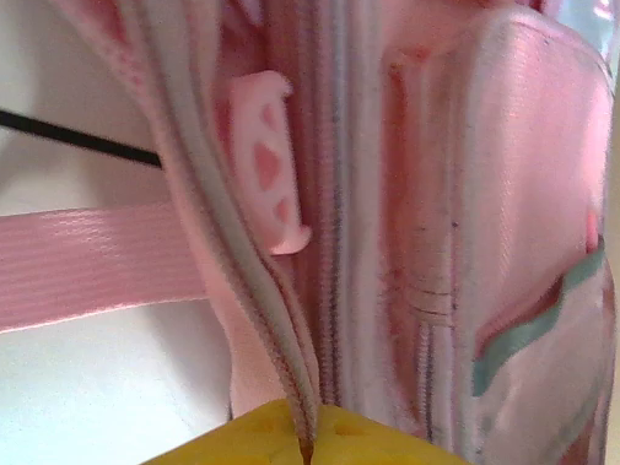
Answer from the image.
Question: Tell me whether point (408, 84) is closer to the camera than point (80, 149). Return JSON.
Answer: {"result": false}

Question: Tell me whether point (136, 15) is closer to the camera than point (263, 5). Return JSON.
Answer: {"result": true}

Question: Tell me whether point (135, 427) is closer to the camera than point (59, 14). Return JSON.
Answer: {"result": false}

